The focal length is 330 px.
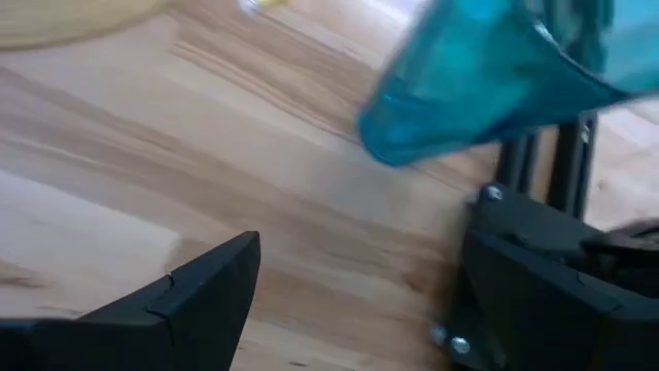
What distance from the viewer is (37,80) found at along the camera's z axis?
198mm

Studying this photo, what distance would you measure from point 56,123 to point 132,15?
0.276 ft

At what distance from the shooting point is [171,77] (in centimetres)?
21.9

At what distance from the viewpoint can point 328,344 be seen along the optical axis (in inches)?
8.55

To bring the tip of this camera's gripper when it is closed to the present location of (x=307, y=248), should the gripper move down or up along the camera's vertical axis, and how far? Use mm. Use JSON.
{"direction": "down", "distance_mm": 23}

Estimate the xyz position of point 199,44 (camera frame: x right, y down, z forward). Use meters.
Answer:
(-0.093, -0.097, 0.227)

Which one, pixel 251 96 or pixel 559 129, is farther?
pixel 559 129

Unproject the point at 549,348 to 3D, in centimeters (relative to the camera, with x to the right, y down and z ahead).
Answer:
(4.6, 3.5, 7.1)

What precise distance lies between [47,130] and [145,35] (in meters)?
0.083

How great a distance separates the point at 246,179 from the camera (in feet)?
0.724

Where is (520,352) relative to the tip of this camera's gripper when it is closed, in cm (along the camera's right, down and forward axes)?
(3.4, 2.2, -2.9)

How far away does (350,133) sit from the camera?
0.806 ft

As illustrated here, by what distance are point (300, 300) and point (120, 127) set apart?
0.157m

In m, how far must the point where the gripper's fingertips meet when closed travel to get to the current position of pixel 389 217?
0.137

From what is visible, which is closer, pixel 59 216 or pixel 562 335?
pixel 562 335

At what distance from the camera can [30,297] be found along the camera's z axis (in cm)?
18.0

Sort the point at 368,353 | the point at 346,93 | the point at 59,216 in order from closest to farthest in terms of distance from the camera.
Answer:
1. the point at 59,216
2. the point at 368,353
3. the point at 346,93

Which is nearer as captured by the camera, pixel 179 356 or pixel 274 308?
pixel 179 356

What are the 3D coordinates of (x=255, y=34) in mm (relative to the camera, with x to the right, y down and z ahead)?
(-57, -109, 239)

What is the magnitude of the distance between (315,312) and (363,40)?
20.4cm

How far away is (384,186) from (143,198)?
15.9cm

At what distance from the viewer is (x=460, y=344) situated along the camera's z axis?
0.221 metres

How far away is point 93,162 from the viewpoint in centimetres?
19.9

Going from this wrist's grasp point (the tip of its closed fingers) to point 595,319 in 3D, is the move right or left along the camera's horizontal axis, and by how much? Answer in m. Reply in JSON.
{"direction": "right", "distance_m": 0.036}

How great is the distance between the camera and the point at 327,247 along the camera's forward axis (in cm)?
22.7

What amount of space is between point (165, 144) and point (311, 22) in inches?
5.48

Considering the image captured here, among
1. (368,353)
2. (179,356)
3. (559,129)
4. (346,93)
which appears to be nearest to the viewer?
(179,356)
